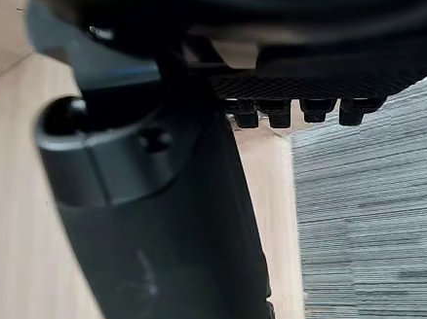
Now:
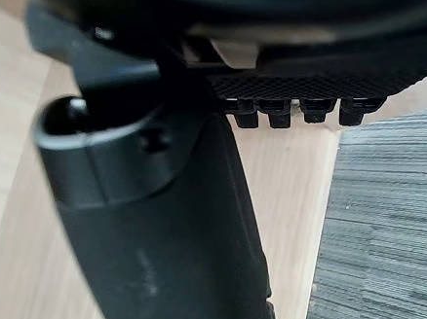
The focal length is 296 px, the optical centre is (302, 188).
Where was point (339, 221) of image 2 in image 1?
[313, 223]
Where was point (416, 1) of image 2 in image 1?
on the gripper
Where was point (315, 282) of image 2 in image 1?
[305, 290]
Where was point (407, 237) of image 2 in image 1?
[381, 222]
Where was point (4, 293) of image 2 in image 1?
out of view
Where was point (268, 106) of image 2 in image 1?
on the gripper
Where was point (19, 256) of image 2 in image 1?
out of view
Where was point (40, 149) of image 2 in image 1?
on the gripper
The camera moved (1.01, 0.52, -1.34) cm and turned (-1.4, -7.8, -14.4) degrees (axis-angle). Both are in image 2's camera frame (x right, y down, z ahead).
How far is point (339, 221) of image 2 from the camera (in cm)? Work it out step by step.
In image 1: (313, 223)
Lens distortion: small
Corrected for the turn = (313, 223) rotated by (1.4, 7.8, 14.4) degrees = (345, 223)
Parallax in x = 345 - 339 = 6 px, too small to triangulate
Estimated depth ≈ 68.8 cm
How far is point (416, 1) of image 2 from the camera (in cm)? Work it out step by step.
In image 1: it moves with the camera, so can't triangulate
Estimated depth ≈ 4.5 cm
